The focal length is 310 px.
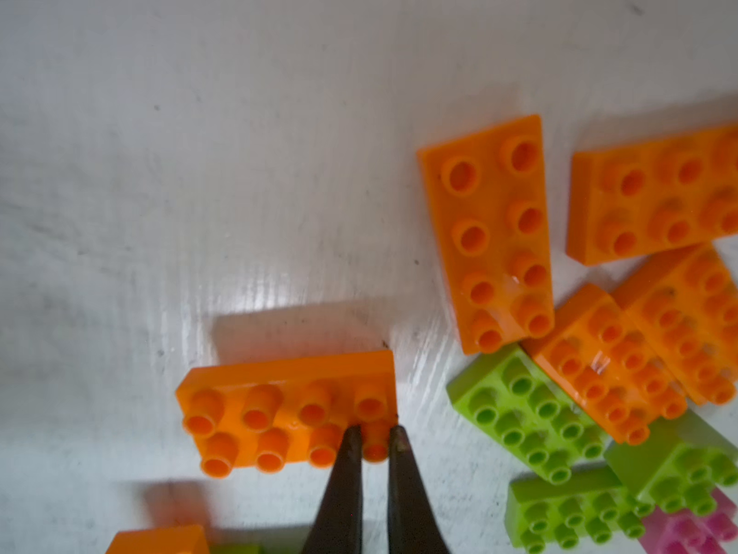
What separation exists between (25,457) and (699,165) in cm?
23.6

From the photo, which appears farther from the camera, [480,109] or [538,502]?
[538,502]

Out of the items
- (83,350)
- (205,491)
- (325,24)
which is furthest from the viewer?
(205,491)

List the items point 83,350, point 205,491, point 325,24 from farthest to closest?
point 205,491
point 83,350
point 325,24

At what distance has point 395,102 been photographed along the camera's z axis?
0.09 meters

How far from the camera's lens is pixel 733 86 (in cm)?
9.6

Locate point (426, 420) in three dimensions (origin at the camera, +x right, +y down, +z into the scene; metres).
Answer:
(0.024, 0.056, 0.130)

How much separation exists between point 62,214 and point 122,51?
0.147 ft

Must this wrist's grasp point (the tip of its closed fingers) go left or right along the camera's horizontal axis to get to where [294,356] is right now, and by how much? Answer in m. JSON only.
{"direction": "left", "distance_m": 0.027}

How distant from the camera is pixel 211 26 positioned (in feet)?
0.25

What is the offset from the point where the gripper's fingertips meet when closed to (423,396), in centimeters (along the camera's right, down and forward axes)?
(2.1, -0.5, 3.0)

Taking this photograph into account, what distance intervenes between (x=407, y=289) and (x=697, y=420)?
0.444ft

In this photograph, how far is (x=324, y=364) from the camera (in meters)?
0.10

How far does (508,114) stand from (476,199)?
0.03 meters

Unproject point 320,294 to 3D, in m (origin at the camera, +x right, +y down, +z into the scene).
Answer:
(-0.016, 0.005, 0.104)

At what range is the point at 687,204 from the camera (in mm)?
89

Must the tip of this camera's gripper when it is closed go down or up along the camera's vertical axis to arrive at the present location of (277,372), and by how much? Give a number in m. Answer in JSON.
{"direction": "up", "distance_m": 0.022}

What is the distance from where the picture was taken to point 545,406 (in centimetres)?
11.4

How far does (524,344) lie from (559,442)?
0.04 m

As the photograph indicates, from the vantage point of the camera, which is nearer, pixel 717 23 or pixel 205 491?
pixel 717 23

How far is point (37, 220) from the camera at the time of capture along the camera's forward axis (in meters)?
0.09

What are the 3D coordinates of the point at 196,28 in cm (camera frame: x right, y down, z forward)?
(-4.3, -5.7, 7.6)

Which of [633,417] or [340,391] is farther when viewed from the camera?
[633,417]

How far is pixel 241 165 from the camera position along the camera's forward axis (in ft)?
0.29

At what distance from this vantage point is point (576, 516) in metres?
0.14

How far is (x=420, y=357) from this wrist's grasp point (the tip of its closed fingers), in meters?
0.04
